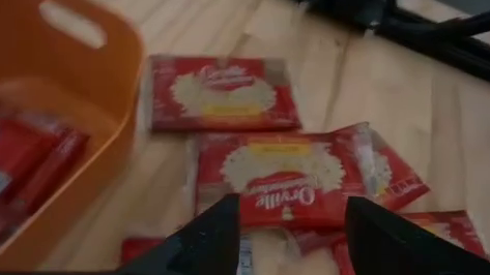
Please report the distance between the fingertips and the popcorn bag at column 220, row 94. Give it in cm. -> 27.3 cm
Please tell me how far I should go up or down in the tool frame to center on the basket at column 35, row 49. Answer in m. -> up by 0.042 m
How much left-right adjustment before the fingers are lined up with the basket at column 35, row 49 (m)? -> left by 0.219 m
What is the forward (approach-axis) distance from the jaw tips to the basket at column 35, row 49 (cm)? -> 21.5 cm
